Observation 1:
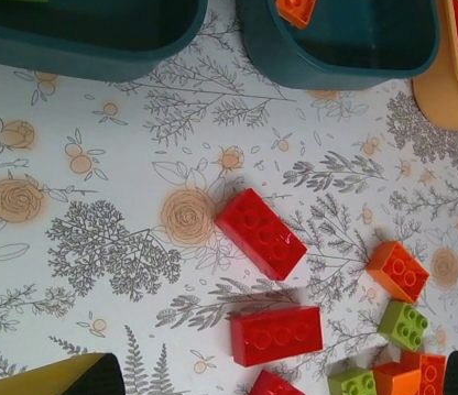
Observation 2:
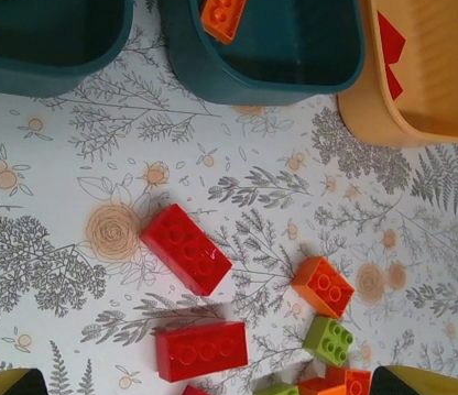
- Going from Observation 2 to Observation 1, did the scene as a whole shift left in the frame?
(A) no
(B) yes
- (A)
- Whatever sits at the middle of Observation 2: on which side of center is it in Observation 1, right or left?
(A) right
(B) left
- (A)
